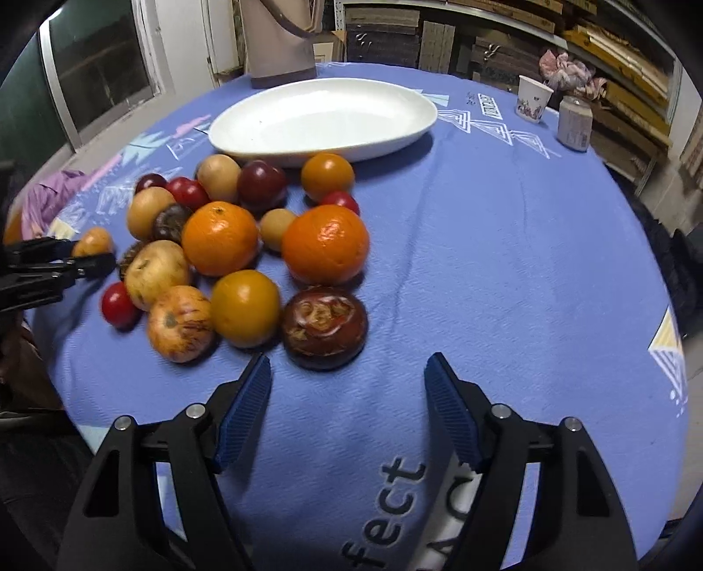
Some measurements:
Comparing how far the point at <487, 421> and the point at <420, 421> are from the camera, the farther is the point at <420, 421>.
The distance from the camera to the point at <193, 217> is 13.7 cm.
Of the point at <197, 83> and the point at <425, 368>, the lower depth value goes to the point at <425, 368>.
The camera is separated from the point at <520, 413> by 10.5 cm.
